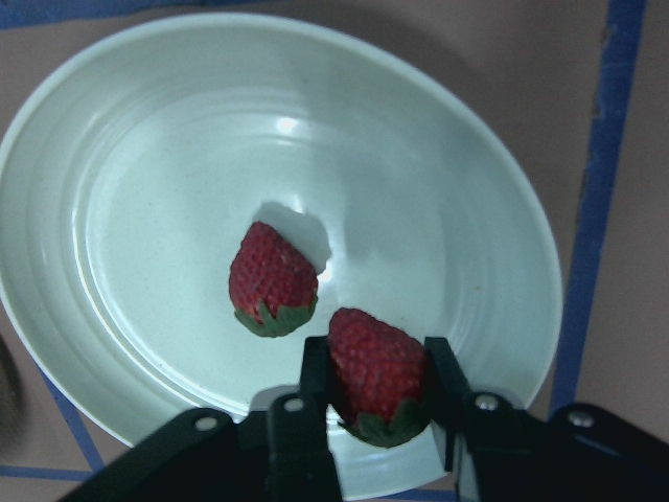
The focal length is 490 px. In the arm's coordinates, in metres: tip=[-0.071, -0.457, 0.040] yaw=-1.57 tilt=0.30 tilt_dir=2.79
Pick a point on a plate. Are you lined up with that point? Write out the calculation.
Plate: at (189, 128)
Spot straight below the gripper: (377, 367)
Error right in the image ≈ -0.066 m
Error up in the image ≈ 0.069 m
Image right, in the arm's axes = (cos(yaw), sin(yaw)) = (cos(-1.57), sin(-1.57)) = (0.001, -1.000)
Image up, in the arm's axes = (-sin(yaw), cos(yaw)) = (1.000, 0.001)
Move = error right · image right + error up · image up = -0.066 · (0.001, -1.000) + 0.069 · (1.000, 0.001) = (0.069, 0.066) m
New position = tip + move = (-0.071, -0.457) + (0.069, 0.066) = (-0.002, -0.391) m
Distance to move = √(0.069² + 0.066²) = 0.095 m
Lined up (within 0.02 m)? 0.095 ≥ 0.02, so no
